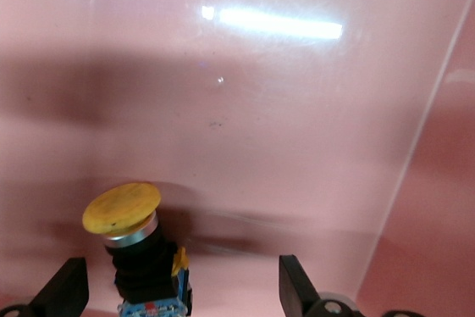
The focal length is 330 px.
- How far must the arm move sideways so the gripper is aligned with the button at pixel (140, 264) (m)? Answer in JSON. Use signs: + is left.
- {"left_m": 0.021}
